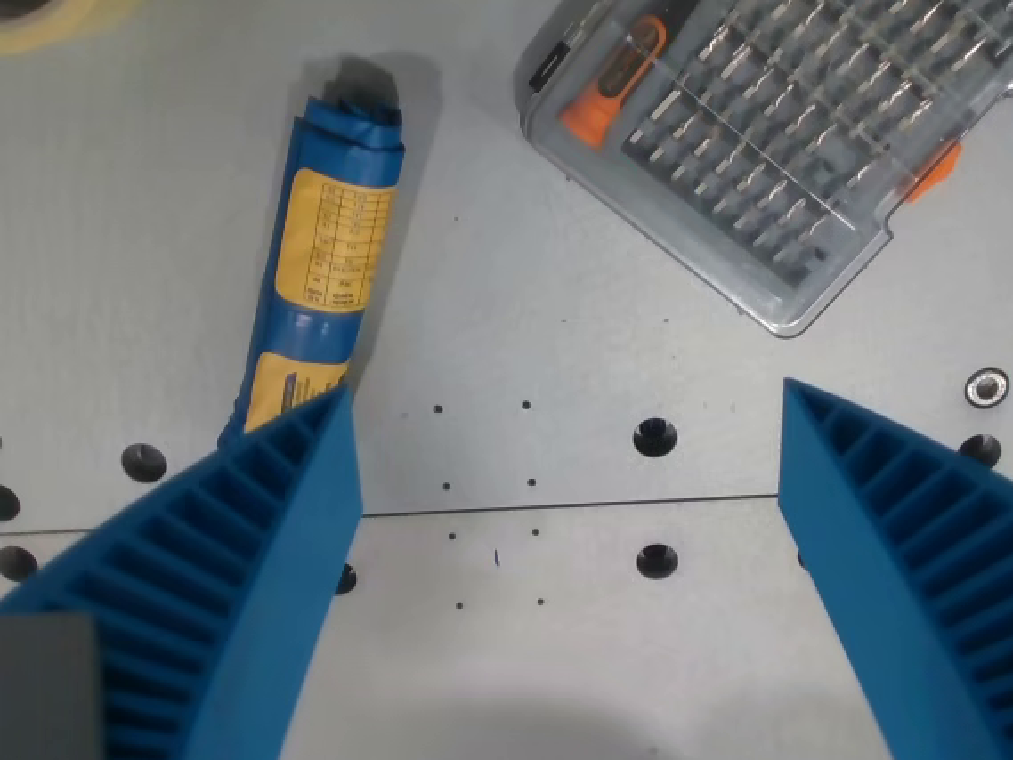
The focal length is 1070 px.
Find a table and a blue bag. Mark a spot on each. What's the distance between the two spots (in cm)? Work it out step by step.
Table: pixel (588, 314), depth ≈ 42.3 cm
Blue bag: pixel (332, 251), depth ≈ 37.9 cm
Offset in the image plane ≈ 9.2 cm
Depth offset = 42.3 - 37.9 = 4.4 cm
Straight-line distance = √(offset in the image plane² + depth offset²) = √(9.2² + 4.4²) = 10.2 cm
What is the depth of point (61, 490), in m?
0.454
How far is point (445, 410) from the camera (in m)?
0.441
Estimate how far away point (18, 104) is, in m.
0.384
